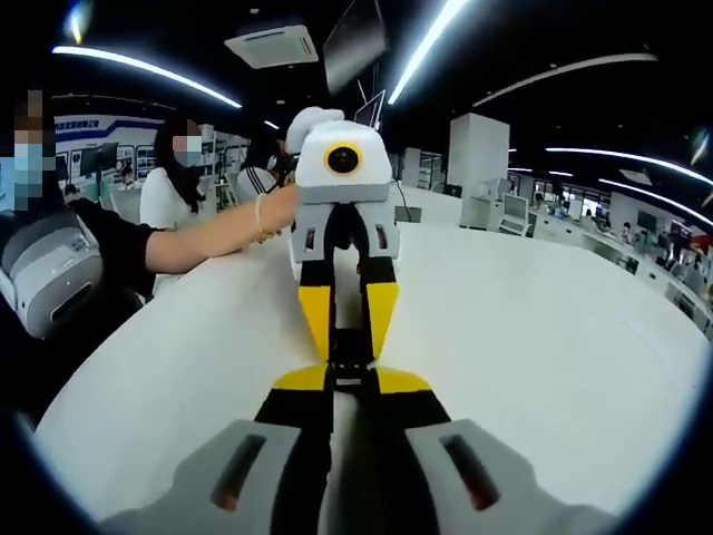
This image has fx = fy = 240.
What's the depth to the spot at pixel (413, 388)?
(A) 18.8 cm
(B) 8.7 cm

(B) 8.7 cm

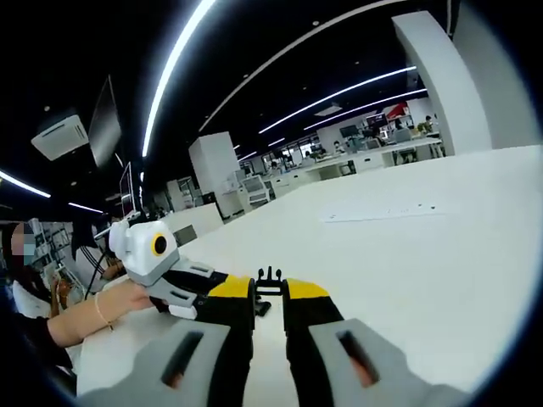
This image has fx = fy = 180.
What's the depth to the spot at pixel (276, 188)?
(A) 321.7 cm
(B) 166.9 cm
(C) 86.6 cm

(A) 321.7 cm

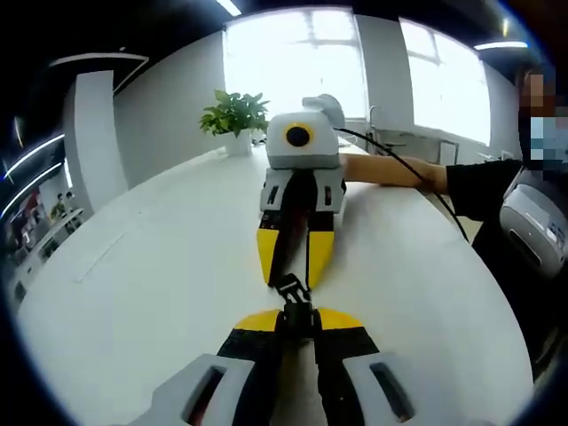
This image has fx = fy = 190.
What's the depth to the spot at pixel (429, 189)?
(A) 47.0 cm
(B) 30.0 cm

(B) 30.0 cm

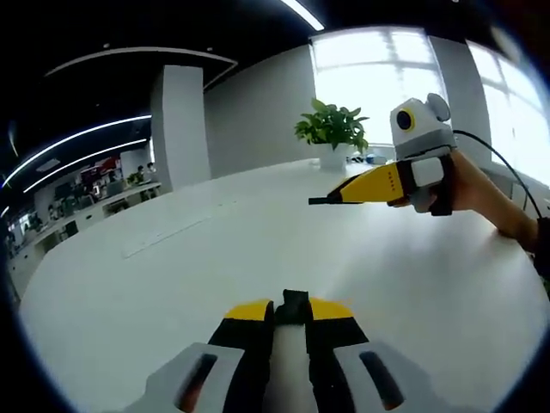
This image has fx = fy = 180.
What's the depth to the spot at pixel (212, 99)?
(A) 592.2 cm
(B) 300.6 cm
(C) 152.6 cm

(B) 300.6 cm

